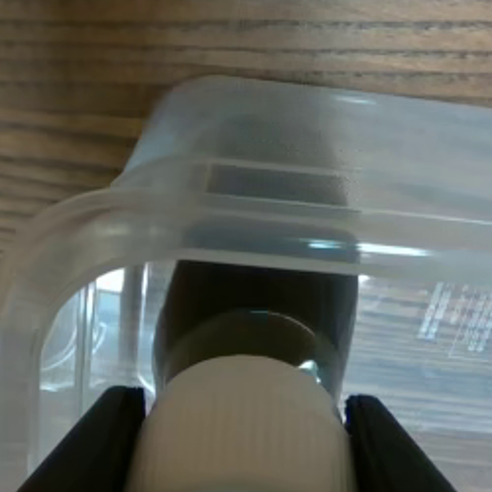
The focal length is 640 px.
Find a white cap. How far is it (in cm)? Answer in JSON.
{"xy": [243, 467], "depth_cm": 7.1}
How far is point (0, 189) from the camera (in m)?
0.18
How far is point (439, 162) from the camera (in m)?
0.18
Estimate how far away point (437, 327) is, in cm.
20.3
